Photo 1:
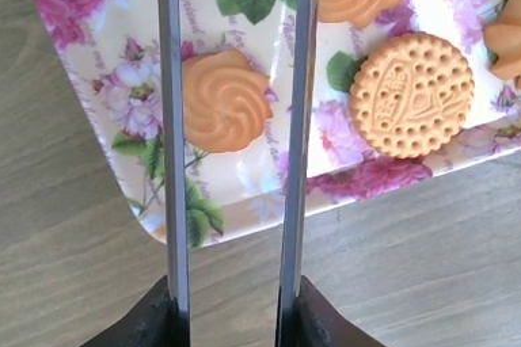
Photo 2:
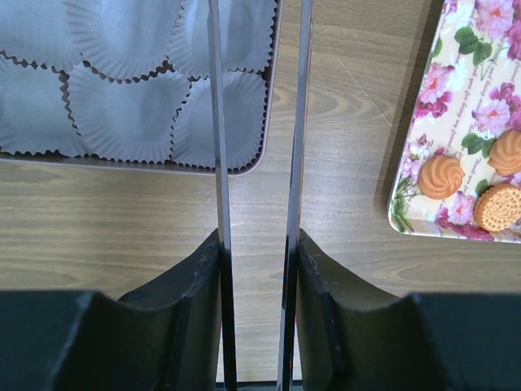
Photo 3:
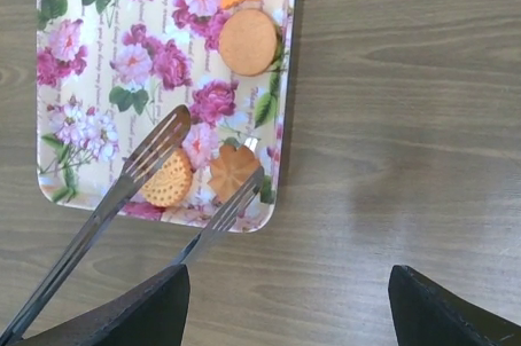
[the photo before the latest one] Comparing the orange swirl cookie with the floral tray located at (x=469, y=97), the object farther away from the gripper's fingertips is the floral tray.
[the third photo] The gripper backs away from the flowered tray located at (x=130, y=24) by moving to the right.
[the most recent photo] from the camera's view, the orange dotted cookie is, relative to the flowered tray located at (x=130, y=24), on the right.
